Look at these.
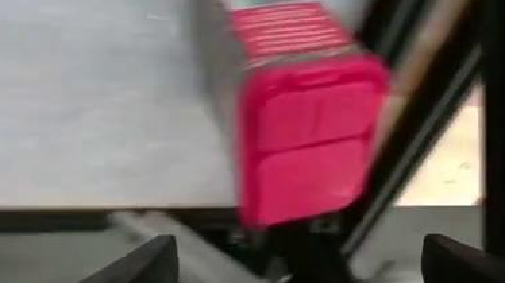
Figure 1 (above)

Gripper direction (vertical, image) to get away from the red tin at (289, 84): down.
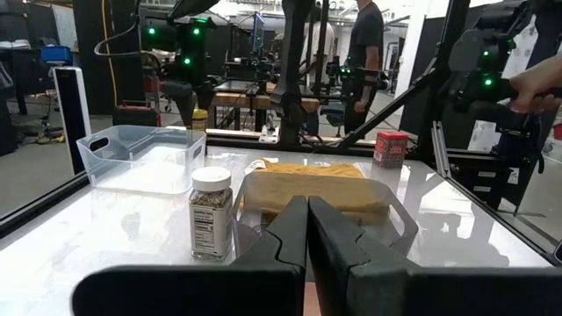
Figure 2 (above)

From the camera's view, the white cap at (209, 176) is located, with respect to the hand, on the left.
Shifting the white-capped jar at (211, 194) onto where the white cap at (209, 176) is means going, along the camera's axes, 0 cm left, 2 cm up and 0 cm forward.
